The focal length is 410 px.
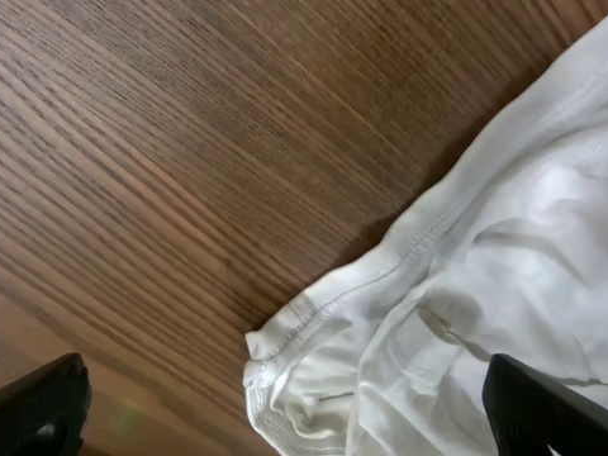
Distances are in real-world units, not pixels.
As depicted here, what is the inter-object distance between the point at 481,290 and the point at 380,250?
43mm

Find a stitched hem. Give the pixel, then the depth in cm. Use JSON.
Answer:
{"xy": [392, 259], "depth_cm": 16.5}

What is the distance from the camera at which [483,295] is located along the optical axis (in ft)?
0.54

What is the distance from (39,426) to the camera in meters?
0.08

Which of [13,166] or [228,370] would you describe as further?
[228,370]

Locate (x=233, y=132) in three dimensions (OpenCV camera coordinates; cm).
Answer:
(-2.5, -3.4, 14.5)

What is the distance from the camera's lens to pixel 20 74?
0.449 feet

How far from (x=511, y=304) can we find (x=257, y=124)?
0.12 m

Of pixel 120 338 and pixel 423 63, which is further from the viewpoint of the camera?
pixel 120 338

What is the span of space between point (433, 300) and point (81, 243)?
0.15 metres

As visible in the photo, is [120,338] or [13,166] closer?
[13,166]

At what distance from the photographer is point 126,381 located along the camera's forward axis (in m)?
0.23

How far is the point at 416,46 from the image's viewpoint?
12.8 centimetres

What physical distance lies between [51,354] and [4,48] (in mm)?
160

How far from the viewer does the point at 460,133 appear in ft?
0.47

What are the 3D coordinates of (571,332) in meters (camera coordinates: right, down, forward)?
(0.108, 0.042, 0.169)

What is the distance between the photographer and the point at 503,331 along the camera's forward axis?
170 millimetres

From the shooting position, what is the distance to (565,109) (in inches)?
5.14
